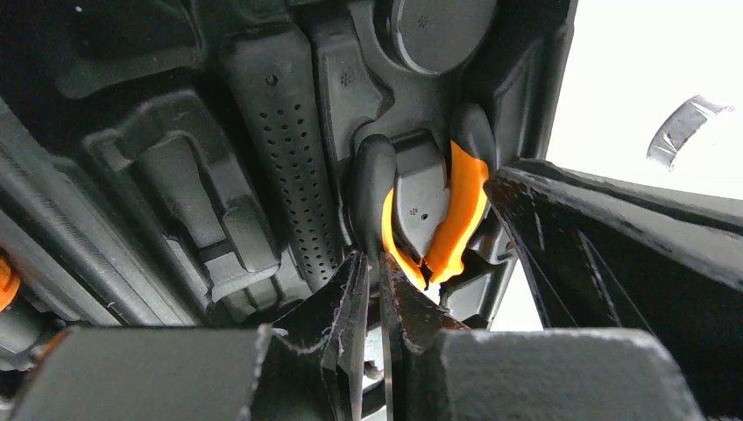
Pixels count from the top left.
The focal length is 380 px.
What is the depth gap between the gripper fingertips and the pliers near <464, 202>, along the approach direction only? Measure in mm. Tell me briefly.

Around 21 mm forward.

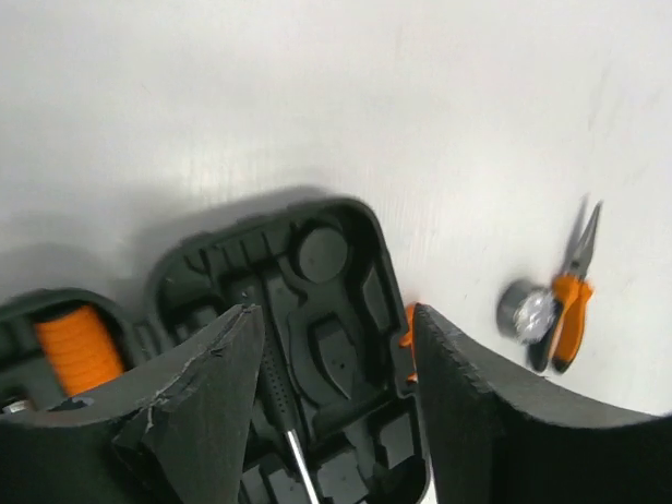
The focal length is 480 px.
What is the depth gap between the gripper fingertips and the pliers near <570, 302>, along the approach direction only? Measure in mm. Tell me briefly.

Around 163 mm forward.

